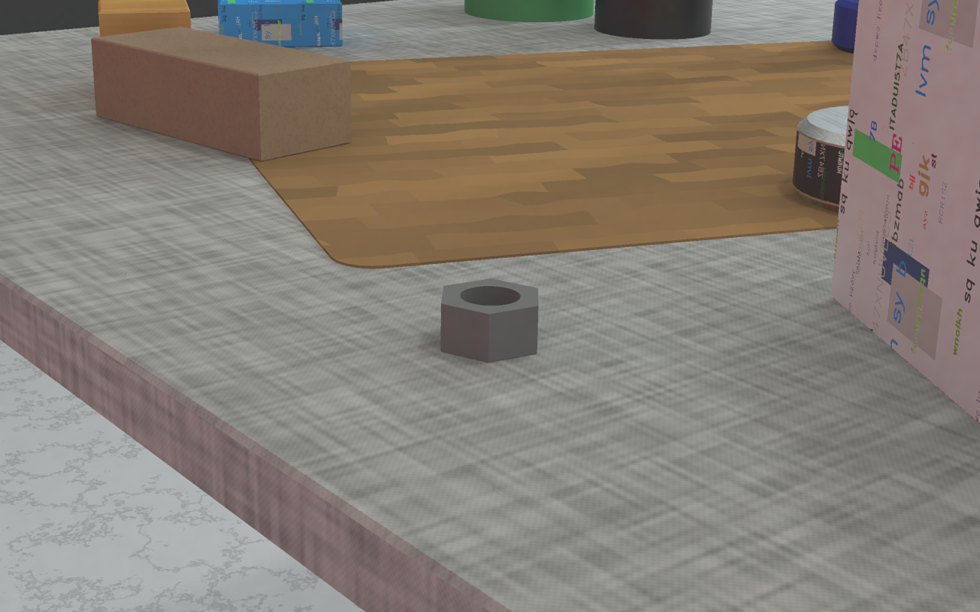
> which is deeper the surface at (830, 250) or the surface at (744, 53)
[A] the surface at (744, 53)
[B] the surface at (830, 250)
A
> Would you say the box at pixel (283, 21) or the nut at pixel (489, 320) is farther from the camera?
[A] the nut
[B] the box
B
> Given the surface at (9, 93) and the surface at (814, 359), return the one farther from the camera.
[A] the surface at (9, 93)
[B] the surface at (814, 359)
A
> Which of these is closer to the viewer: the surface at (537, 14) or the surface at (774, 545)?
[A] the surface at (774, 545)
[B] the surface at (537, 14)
A
